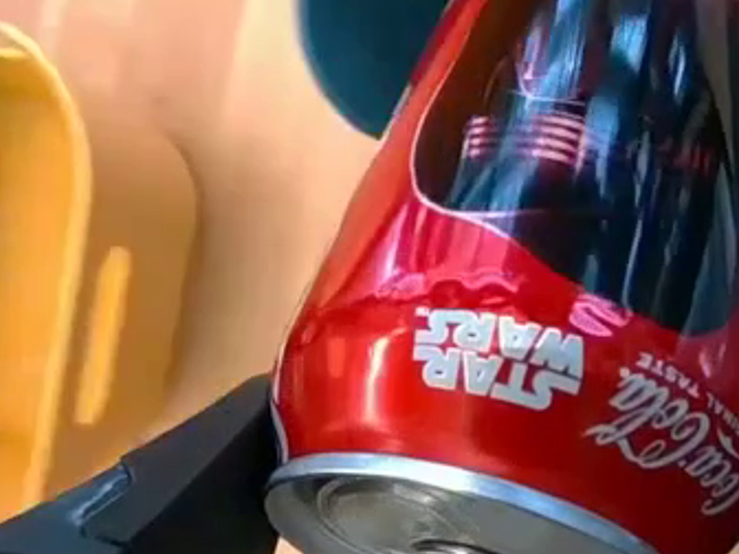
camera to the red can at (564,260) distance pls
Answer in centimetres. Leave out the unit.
7.4
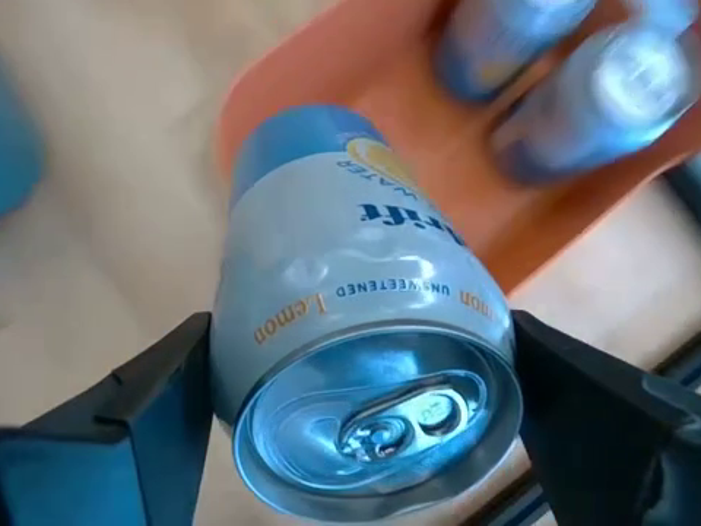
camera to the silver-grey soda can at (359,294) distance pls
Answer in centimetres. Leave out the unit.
8.2
